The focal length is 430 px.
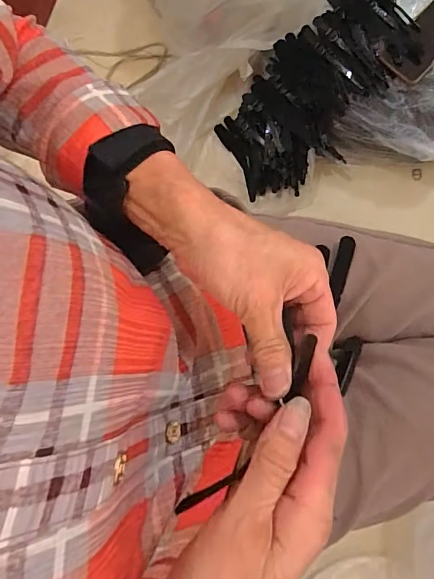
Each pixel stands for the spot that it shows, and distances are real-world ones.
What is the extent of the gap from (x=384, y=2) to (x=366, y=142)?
0.759 feet

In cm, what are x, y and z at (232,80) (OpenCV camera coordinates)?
(2.3, -37.2, 71.1)

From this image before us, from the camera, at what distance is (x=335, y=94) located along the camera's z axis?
0.622 meters

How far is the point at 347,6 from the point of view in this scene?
1.835 feet

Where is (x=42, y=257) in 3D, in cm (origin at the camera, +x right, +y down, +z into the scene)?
(-6.6, -1.8, 19.6)

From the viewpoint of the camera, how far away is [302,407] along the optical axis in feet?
0.804

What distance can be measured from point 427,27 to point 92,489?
681mm

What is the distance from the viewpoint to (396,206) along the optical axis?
0.734m

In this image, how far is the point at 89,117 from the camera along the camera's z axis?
268 mm

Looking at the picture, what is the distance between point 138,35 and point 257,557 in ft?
2.819

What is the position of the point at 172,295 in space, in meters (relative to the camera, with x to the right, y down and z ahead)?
(-0.028, -0.003, 0.345)

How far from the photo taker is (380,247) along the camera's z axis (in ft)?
1.448

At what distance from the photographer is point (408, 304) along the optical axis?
40.6 centimetres

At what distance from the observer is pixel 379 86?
1.925 feet

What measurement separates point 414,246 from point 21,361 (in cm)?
38.4

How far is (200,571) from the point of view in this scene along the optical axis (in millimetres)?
226

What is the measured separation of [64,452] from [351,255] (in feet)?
0.963

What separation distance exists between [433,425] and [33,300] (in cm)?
32.5
